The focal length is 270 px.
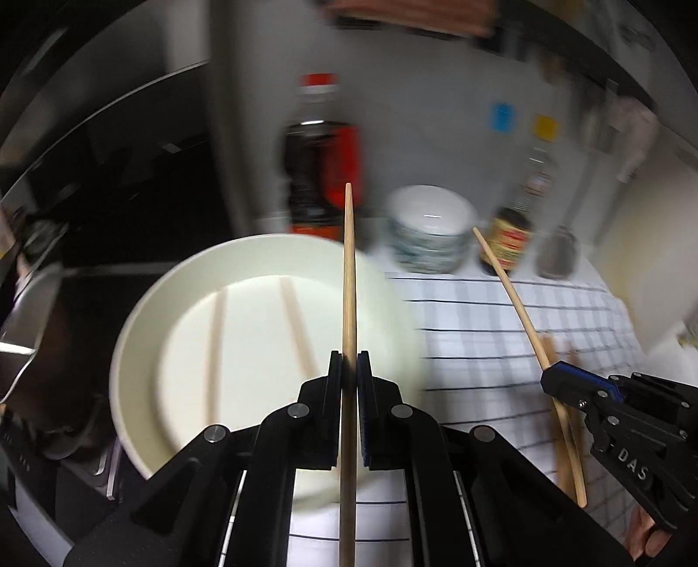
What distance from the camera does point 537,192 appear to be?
269 mm

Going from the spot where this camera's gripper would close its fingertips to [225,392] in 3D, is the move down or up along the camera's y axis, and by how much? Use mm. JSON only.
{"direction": "down", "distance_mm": 63}

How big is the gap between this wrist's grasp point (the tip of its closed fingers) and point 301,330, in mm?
158

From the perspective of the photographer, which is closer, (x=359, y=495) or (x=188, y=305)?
(x=359, y=495)

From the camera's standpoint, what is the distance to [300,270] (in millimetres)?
325

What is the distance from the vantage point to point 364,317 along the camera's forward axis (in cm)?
29.2

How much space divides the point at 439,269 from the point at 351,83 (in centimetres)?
27.5

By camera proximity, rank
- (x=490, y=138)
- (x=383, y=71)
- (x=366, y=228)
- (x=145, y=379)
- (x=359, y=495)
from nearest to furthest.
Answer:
(x=359, y=495), (x=145, y=379), (x=383, y=71), (x=490, y=138), (x=366, y=228)

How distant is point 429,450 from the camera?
2.35 inches

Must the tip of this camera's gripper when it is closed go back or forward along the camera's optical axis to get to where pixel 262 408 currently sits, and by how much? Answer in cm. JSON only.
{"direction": "forward", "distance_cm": 8.9}

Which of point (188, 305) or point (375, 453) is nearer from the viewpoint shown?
point (375, 453)

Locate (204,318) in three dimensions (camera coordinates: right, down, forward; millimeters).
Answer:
(-172, 32, 284)

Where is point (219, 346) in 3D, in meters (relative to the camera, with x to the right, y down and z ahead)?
(-0.140, 0.059, 0.261)

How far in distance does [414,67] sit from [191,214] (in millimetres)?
362

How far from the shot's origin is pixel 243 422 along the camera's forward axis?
0.208 meters

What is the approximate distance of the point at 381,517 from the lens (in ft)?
0.558

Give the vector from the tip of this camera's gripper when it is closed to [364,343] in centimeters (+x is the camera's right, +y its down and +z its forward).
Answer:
(1.6, 1.9, 14.1)

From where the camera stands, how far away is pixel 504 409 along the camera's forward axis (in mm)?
238

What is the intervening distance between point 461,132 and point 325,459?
40.5 cm

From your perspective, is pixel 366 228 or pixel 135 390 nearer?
pixel 135 390

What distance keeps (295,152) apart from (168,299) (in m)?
0.218

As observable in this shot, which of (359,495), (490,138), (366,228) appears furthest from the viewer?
(366,228)

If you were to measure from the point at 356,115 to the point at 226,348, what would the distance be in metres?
0.332

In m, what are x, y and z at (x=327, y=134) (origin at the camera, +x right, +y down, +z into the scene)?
(-0.022, -0.161, 0.242)

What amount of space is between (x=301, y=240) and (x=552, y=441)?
38.0 centimetres

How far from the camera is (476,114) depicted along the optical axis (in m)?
0.286

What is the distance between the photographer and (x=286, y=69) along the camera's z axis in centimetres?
25.3
